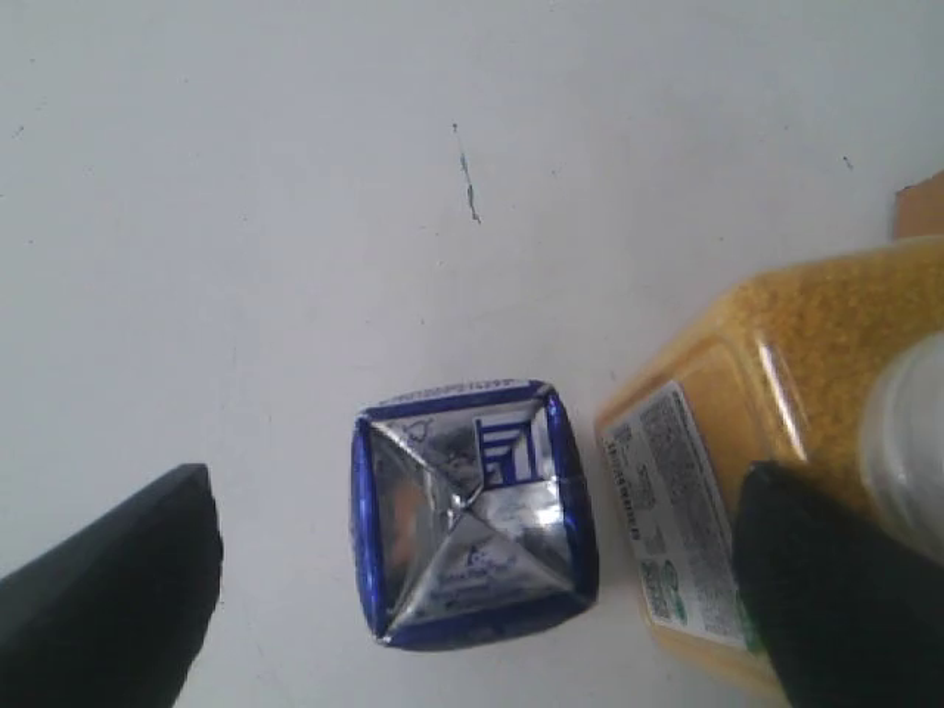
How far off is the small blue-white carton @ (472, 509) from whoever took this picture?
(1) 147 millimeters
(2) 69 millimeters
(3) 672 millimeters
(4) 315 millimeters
1
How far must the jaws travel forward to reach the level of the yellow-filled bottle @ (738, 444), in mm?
11 millimeters
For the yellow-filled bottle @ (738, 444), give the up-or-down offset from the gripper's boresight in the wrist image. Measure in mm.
up 7 millimeters
